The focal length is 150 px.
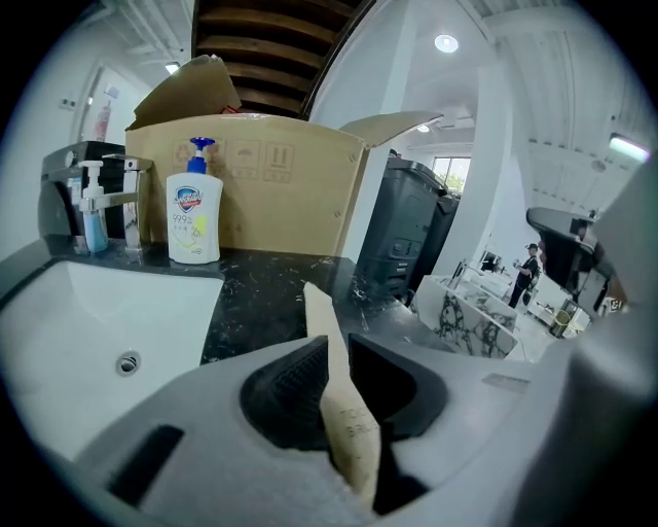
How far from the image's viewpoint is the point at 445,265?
100.7 centimetres

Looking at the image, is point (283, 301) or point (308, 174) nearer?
point (283, 301)

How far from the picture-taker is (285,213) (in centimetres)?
30.6

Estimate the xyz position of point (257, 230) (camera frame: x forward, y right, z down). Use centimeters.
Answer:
(30.5, -15.7, -6.8)

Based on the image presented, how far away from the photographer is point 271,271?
0.266 m

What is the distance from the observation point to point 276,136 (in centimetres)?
21.6

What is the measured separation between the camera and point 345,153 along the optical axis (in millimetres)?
269

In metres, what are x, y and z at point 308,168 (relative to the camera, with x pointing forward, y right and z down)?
(0.267, -0.044, -0.178)

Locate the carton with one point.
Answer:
(344, 412)

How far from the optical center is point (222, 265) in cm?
23.5

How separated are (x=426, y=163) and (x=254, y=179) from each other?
724.3 centimetres

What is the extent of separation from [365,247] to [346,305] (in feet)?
2.415

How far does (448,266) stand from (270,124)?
1.266m

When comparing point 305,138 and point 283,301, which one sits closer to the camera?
point 283,301

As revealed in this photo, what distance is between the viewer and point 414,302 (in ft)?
2.244

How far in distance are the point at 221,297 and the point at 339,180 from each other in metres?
0.295

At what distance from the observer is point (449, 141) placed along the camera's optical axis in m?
3.895

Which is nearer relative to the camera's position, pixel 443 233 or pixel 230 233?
pixel 230 233
